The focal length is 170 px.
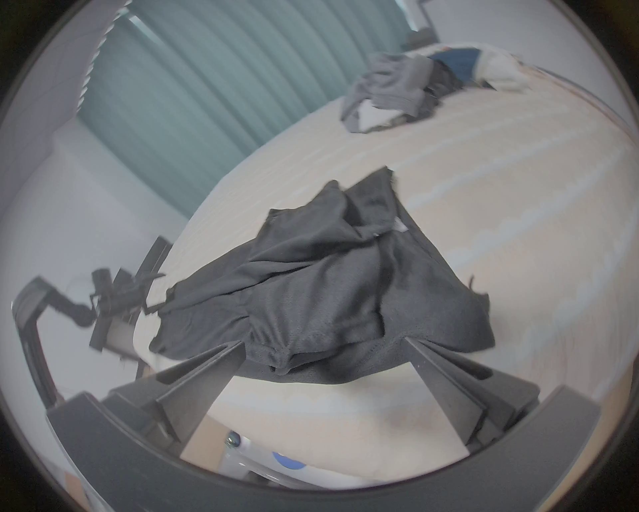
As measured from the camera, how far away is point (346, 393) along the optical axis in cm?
10.0

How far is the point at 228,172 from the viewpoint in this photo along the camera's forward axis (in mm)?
1610

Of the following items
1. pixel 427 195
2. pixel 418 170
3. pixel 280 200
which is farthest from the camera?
pixel 280 200

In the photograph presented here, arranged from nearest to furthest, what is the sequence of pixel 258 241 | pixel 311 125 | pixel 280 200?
pixel 258 241 → pixel 280 200 → pixel 311 125

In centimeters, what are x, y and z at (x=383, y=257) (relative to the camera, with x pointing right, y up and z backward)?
(5.3, -0.1, -13.7)

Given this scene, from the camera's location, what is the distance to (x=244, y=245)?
28.6cm

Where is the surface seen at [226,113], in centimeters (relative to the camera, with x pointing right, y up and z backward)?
(-80.3, 124.1, -112.3)

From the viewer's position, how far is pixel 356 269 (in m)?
0.133

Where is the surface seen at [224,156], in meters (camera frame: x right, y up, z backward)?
(-0.951, 1.004, -1.463)

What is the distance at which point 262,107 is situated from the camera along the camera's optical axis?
3.672 ft

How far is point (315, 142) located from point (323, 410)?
0.568 m

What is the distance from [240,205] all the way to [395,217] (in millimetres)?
469

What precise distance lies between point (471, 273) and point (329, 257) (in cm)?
11.8

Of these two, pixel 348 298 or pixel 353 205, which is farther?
pixel 353 205

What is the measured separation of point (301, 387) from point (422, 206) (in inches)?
7.79

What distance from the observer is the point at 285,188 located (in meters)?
0.351

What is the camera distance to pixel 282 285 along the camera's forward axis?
0.160 m

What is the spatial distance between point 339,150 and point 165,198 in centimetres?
269.3

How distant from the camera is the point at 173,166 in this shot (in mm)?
1466

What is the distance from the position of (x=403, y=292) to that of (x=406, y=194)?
4.55 inches

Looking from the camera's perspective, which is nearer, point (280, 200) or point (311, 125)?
point (280, 200)

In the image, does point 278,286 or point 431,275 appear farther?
point 278,286

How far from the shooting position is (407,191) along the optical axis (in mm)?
174
